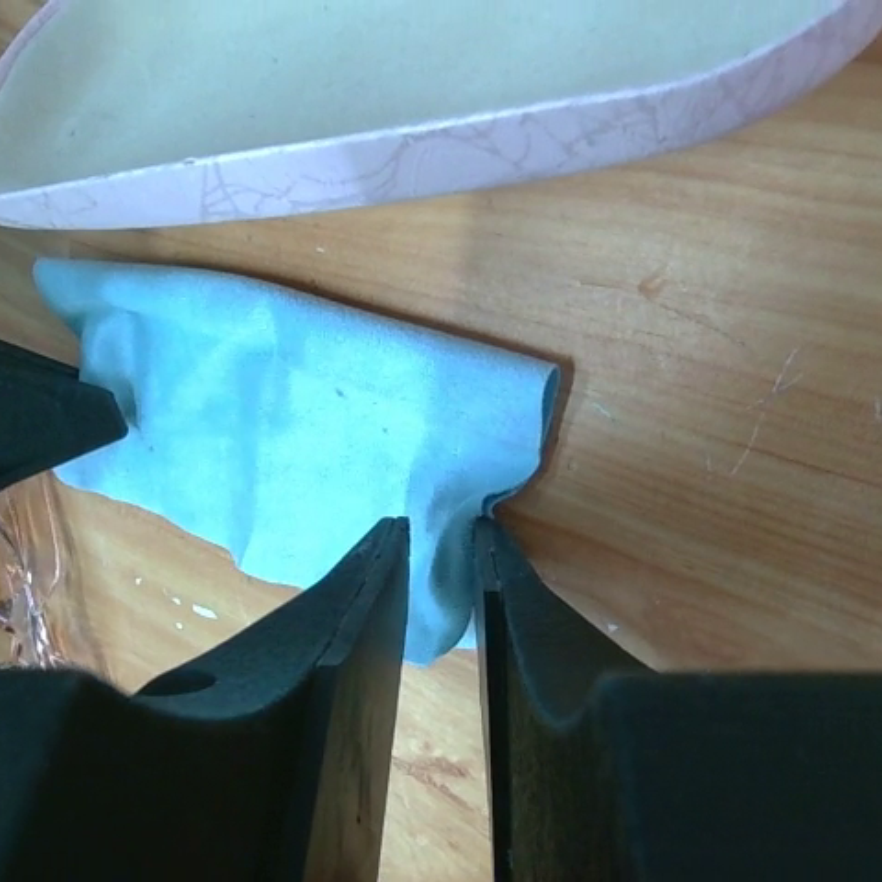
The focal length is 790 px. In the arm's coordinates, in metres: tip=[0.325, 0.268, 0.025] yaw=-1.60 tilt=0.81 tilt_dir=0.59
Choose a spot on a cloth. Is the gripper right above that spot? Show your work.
Cloth: pixel (326, 418)
Going straight down, the gripper lands at: (449, 535)
Error right in the image ≈ -0.030 m
Error up in the image ≈ 0.020 m
Image right, in the arm's axes = (cos(yaw), sin(yaw)) = (cos(-1.60), sin(-1.60)) = (-0.029, -1.000)
Image up, in the arm's axes = (-sin(yaw), cos(yaw)) = (1.000, -0.029)
Move = error right × image right + error up × image up = -0.030 × (-0.029, -1.000) + 0.020 × (1.000, -0.029) = (0.021, 0.029) m
Target = tip + move = (0.325, 0.268) + (0.021, 0.029) = (0.346, 0.297) m
Distance to move = √(0.021² + 0.029²) = 0.036 m
Lined up (within 0.02 m)? 0.036 ≥ 0.02, so no
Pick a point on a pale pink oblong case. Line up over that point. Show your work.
Pale pink oblong case: pixel (546, 138)
Going straight down, the gripper lands at: (449, 535)
Error right in the image ≈ 0.041 m
Error up in the image ≈ 0.064 m
Image right, in the arm's axes = (cos(yaw), sin(yaw)) = (cos(-1.60), sin(-1.60)) = (-0.029, -1.000)
Image up, in the arm's axes = (-sin(yaw), cos(yaw)) = (1.000, -0.029)
Move = error right × image right + error up × image up = 0.041 × (-0.029, -1.000) + 0.064 × (1.000, -0.029) = (0.063, -0.043) m
Target = tip + move = (0.325, 0.268) + (0.063, -0.043) = (0.388, 0.225) m
Distance to move = √(0.063² + (-0.043)²) = 0.076 m
Lined up before the move (within 0.02 m)? 0.076 ≥ 0.02, so no
